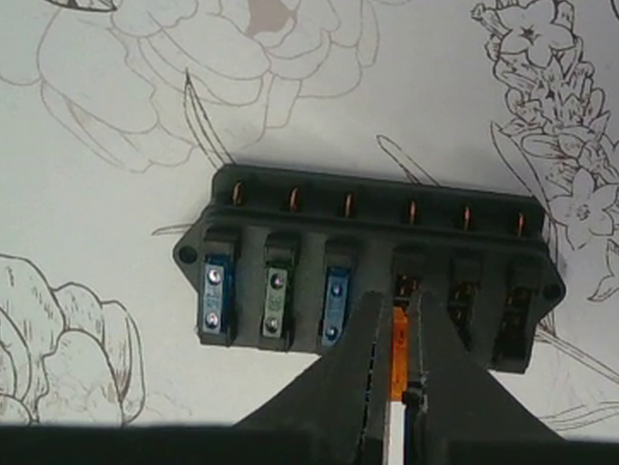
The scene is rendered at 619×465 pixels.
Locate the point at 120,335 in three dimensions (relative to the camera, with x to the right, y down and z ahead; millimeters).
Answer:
(-58, 32, 219)

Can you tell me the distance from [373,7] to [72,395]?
153 millimetres

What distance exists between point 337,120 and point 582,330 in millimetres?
100

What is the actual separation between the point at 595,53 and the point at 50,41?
150 millimetres

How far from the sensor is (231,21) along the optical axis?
0.613 ft

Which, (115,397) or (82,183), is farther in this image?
(115,397)

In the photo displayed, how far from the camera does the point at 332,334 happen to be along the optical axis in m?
0.172

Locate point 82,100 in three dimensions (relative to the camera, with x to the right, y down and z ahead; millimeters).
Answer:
(-63, -37, 198)

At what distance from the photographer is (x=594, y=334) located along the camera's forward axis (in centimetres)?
20.2

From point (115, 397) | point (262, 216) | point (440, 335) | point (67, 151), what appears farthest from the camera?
point (115, 397)

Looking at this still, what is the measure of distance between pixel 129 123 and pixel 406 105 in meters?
0.079

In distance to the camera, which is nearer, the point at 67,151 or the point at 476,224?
the point at 476,224

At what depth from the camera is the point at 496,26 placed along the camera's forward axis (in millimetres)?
179

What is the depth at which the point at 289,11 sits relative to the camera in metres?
0.184

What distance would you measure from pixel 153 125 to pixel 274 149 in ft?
0.114

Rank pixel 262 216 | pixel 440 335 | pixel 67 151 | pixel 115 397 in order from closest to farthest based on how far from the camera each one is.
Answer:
pixel 440 335
pixel 262 216
pixel 67 151
pixel 115 397

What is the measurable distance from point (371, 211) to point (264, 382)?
0.071 metres

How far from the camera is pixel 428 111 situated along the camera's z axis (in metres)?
0.188

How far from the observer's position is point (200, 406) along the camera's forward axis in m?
0.223

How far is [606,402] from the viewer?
20.8 cm

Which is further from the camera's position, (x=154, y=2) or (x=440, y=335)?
(x=154, y=2)

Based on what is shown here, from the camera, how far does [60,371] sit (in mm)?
225

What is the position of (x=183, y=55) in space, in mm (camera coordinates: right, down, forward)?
(-34, -49, 191)
